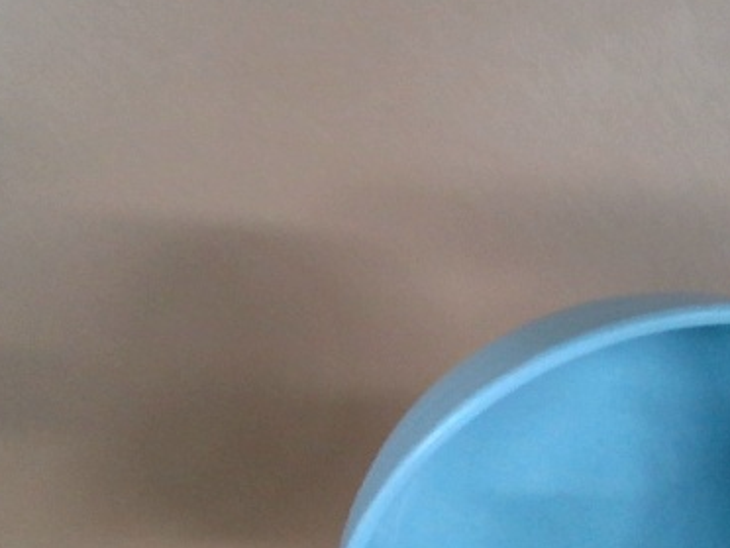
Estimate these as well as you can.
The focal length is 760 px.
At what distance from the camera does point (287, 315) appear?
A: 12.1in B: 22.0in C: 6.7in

A: 12.1in

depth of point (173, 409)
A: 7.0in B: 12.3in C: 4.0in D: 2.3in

B: 12.3in

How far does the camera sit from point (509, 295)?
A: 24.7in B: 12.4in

B: 12.4in

